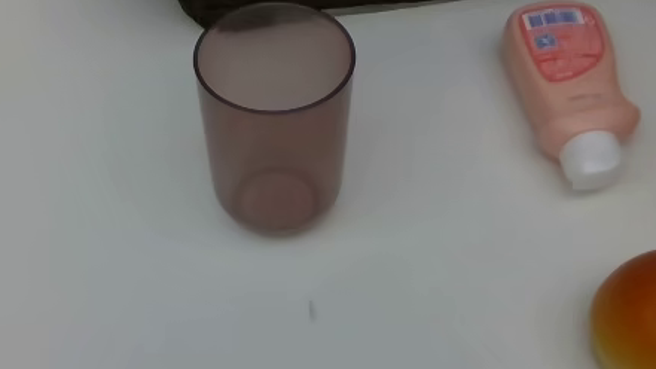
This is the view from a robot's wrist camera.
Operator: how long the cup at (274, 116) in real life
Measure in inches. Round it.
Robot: About 4 inches.
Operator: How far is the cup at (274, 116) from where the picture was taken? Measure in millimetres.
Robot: Maybe 357 millimetres.
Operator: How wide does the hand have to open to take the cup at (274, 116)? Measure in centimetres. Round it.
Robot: My estimate is 6 centimetres.
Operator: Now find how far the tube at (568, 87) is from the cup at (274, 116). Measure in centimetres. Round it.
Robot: Looks like 17 centimetres.
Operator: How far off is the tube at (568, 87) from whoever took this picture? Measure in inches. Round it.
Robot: 17 inches or so.
